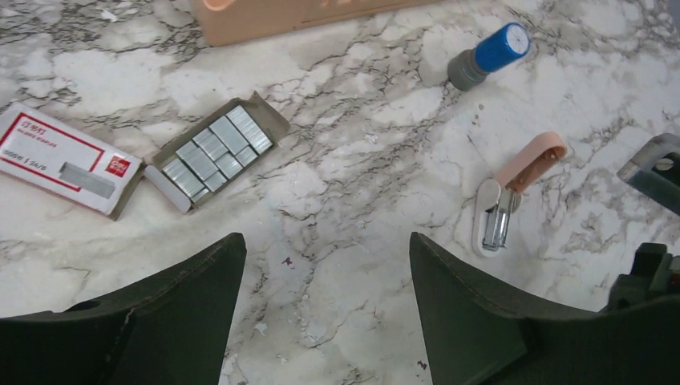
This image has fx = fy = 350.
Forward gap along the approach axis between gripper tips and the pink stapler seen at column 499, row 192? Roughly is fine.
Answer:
Approx. 10 cm.
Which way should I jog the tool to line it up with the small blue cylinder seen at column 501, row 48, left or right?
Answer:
Right.
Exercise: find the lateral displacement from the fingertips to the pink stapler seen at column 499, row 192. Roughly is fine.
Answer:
Right: 14 cm.
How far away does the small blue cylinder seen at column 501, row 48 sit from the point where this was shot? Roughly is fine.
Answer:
Approx. 26 cm.
